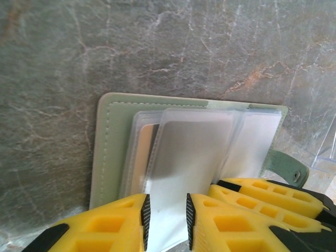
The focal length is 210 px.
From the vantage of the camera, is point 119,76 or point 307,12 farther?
point 307,12

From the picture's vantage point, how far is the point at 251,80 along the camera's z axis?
134 mm

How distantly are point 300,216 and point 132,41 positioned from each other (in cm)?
11.6

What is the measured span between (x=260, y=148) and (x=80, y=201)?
142mm

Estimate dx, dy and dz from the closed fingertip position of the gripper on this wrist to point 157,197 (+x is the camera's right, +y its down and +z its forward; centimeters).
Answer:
(-0.5, 0.3, 1.7)

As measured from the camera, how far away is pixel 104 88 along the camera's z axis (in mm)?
77

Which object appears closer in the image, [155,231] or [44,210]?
[44,210]

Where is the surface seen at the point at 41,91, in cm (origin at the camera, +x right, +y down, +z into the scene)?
(-3.9, -1.1, 6.5)

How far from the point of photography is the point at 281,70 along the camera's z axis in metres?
0.152

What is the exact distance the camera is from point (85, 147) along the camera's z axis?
81 millimetres

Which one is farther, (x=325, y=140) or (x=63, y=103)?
(x=325, y=140)

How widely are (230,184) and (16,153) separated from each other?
125 millimetres

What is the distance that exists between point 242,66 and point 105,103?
0.085 meters

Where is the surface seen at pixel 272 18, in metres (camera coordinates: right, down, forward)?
(0.064, -0.065, 0.122)

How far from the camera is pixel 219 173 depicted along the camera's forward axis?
14.4 centimetres

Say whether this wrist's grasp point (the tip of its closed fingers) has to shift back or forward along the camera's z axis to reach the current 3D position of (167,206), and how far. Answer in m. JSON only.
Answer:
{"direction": "forward", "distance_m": 0.026}

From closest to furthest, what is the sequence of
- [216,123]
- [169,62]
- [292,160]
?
1. [169,62]
2. [216,123]
3. [292,160]

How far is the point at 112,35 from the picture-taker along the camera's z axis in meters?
0.072

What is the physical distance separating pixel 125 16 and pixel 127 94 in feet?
0.093

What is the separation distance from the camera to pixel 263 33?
12.2 centimetres

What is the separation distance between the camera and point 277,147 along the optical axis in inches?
8.19

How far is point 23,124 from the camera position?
6.6cm

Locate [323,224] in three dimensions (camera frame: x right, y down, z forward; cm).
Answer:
(7.8, 4.8, 10.1)

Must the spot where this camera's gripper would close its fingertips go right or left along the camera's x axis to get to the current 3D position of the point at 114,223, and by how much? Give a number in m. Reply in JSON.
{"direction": "left", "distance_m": 0.019}

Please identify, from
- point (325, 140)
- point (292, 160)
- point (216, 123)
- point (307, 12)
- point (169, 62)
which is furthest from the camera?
point (325, 140)

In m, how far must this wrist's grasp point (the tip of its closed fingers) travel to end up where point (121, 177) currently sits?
0.025

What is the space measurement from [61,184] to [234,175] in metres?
0.123
